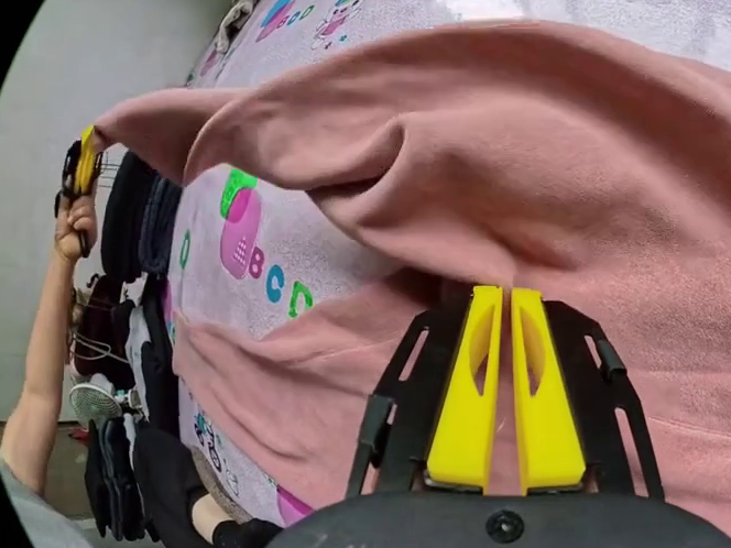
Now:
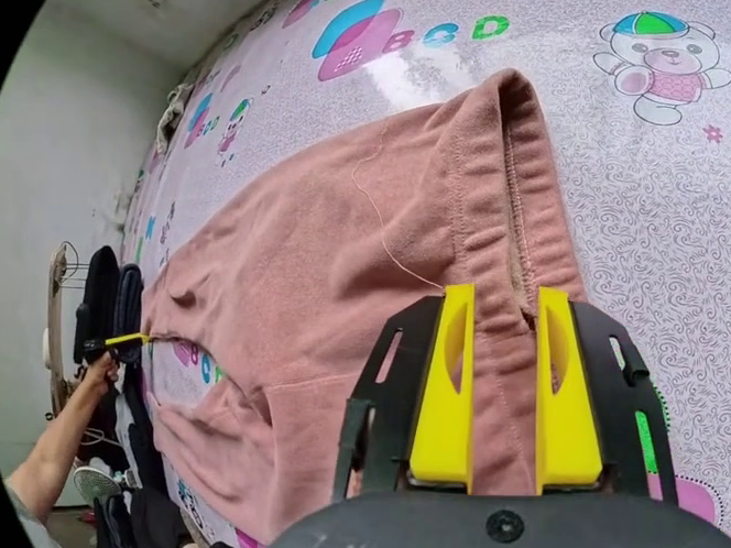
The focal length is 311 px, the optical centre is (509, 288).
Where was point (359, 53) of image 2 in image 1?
out of view
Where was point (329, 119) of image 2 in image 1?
[526, 8]
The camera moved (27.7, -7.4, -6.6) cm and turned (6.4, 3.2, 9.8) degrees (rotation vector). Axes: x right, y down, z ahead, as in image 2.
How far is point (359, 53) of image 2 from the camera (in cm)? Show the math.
In image 1: out of view, so can't triangulate
Estimated depth ≈ 50.5 cm
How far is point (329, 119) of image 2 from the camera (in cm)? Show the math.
In image 1: (526, 8)
Lens distortion: too large to triangulate
Estimated depth ≈ 48.9 cm
